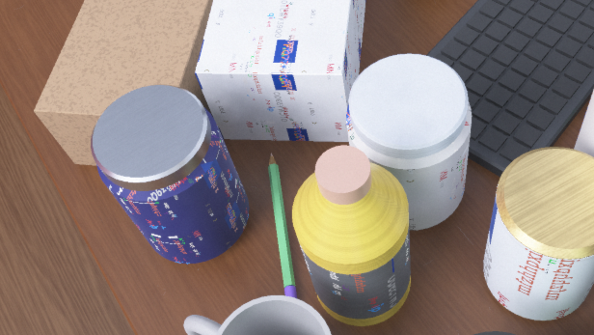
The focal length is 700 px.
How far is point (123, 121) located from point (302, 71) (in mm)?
128

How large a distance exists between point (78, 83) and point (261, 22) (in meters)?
0.145

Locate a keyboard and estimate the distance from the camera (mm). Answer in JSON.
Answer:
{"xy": [556, 21], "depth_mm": 582}

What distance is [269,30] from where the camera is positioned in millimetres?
527

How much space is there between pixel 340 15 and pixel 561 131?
0.194 m

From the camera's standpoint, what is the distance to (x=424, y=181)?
1.494 ft

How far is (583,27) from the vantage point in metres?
0.575

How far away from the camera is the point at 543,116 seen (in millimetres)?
535

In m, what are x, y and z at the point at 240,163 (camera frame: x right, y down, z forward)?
(-0.045, -0.003, 0.574)

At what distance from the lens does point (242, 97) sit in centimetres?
53.4

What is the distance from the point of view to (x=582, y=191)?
15.61 inches

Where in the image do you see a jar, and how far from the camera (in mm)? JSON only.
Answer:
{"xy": [171, 172], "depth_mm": 433}

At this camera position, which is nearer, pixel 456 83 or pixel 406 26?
pixel 456 83

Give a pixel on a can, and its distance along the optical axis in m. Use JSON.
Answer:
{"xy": [552, 231], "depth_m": 0.387}

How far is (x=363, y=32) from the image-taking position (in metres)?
0.629

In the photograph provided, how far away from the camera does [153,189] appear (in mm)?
441

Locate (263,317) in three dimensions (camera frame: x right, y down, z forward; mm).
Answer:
(-20, 89, 423)

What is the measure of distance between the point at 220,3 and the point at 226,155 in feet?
0.454
